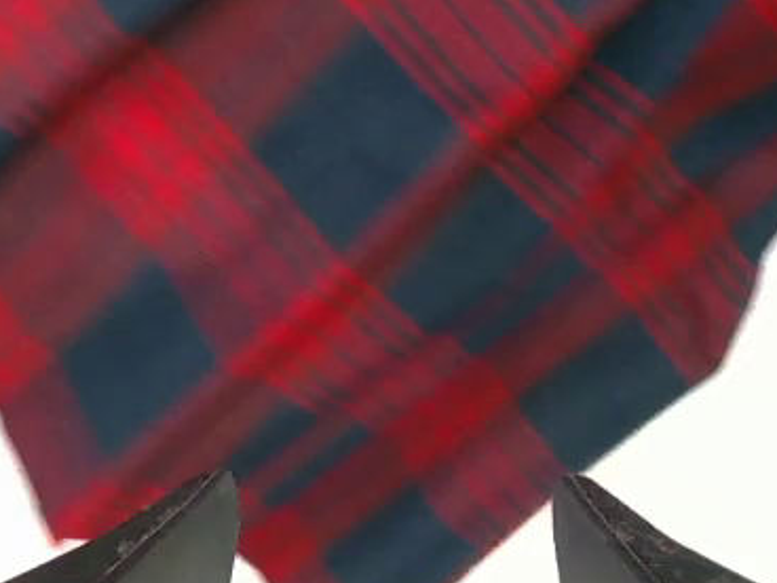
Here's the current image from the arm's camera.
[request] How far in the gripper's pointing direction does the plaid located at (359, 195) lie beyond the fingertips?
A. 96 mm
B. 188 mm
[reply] A.
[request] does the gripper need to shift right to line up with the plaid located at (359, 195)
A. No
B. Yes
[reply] A.
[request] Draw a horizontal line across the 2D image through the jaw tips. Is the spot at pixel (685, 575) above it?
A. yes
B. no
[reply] B.
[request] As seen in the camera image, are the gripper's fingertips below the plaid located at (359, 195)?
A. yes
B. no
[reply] A.
